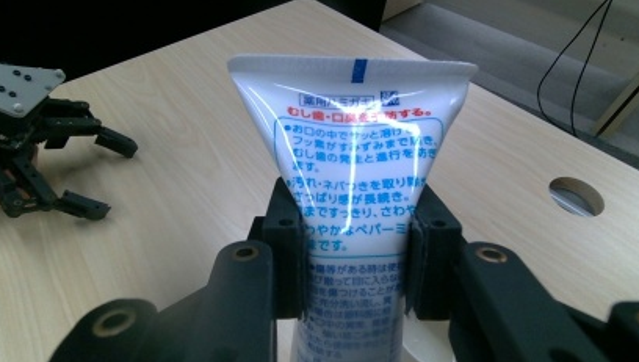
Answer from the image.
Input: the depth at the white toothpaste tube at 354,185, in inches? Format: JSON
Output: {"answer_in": 3.2}
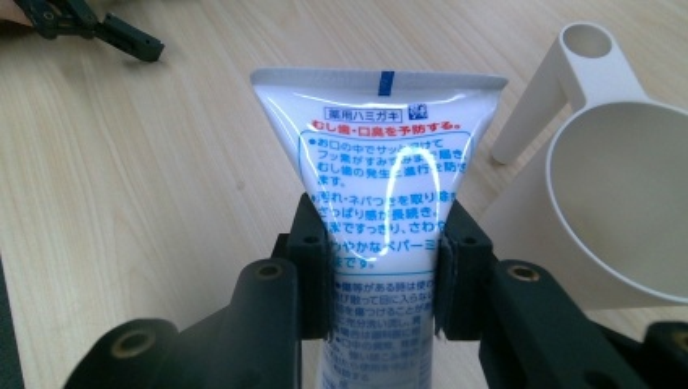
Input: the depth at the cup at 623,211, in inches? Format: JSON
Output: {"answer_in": 6.5}
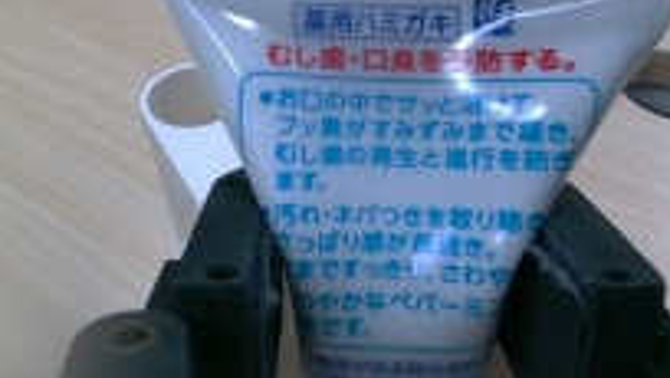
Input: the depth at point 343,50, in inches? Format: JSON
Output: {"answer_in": 3.1}
